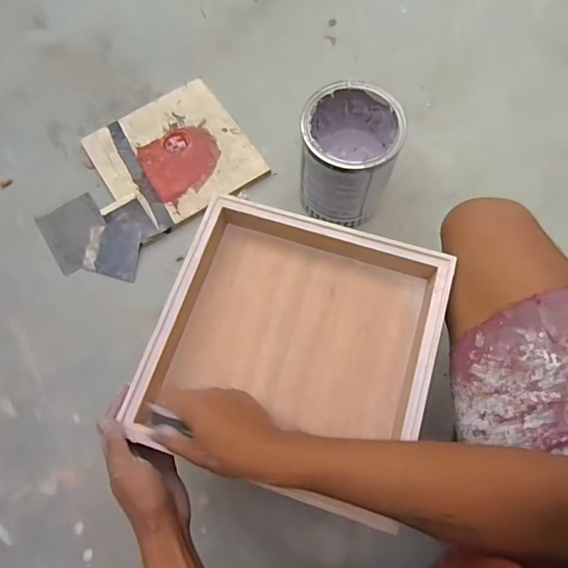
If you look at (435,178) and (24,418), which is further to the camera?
(435,178)

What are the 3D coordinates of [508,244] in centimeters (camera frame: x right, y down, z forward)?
(26.0, -4.5, 51.4)

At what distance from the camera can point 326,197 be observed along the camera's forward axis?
0.75 meters

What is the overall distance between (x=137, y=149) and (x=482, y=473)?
82.5cm

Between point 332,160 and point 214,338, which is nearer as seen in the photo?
point 214,338

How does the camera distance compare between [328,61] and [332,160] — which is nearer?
[332,160]

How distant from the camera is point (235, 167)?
0.88 m

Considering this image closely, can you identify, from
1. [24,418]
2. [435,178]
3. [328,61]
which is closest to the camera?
[24,418]

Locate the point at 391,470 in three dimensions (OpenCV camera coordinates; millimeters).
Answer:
(91, 158, 378)

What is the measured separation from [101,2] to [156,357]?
3.137ft

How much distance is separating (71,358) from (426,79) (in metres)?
0.90

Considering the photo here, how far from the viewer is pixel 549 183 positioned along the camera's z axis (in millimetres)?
862

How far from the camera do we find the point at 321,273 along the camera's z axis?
58.7 centimetres

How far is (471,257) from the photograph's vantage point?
52.3cm

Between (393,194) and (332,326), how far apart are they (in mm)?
395

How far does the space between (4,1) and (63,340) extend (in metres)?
0.85

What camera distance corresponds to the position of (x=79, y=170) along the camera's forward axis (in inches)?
35.45

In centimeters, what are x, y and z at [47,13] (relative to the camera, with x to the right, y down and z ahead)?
(-55.8, -63.8, 104.8)

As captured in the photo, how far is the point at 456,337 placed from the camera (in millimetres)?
525

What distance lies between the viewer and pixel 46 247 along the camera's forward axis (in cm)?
85.4

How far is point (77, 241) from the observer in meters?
0.85

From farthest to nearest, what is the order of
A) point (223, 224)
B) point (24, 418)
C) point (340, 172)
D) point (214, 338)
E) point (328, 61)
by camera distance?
1. point (328, 61)
2. point (24, 418)
3. point (340, 172)
4. point (223, 224)
5. point (214, 338)

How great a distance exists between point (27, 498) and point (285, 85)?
875 millimetres
